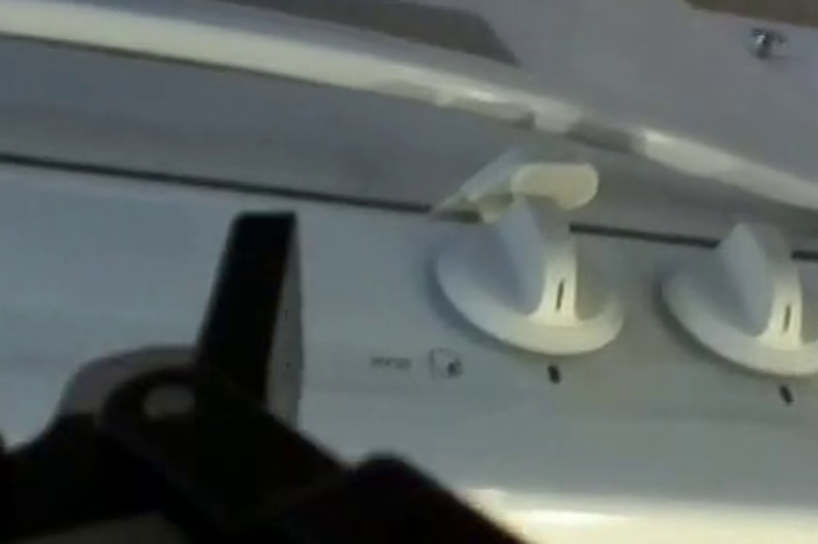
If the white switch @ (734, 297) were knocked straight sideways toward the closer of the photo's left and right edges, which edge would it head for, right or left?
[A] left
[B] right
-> [B] right
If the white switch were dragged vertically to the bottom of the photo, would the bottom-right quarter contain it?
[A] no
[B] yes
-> [B] yes
